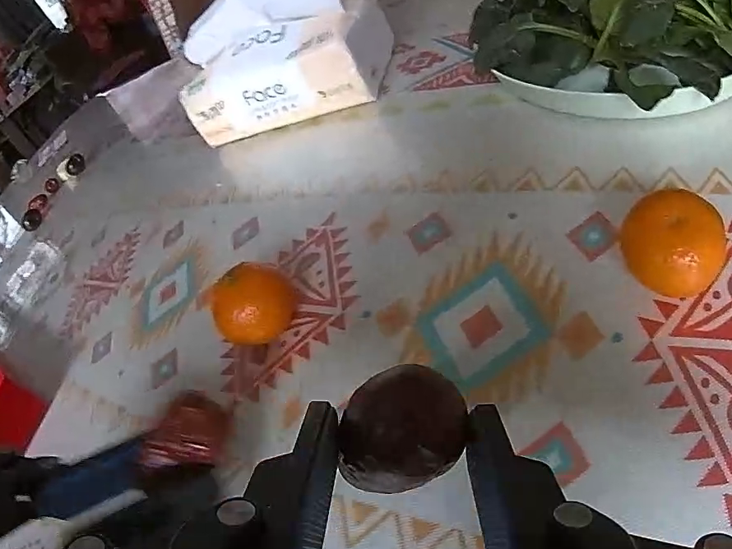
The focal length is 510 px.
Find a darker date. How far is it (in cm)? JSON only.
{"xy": [402, 439], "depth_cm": 10.3}
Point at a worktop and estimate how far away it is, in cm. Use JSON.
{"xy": [569, 163], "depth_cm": 21.2}
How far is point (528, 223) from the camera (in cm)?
19.9
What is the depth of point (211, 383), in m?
0.210
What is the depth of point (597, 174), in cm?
20.1
